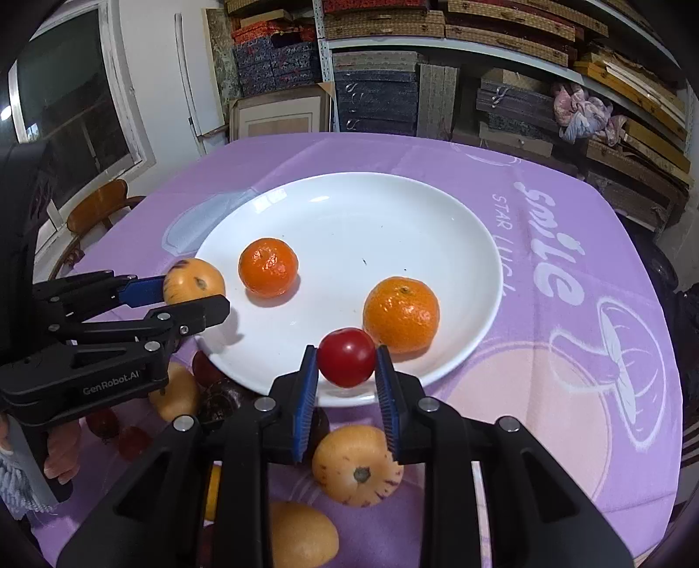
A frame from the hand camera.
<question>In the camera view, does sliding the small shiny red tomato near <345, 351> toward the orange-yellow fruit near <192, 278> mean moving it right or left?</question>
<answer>left</answer>
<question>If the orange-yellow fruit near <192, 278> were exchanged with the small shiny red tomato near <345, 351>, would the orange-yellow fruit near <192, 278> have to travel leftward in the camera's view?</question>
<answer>no</answer>
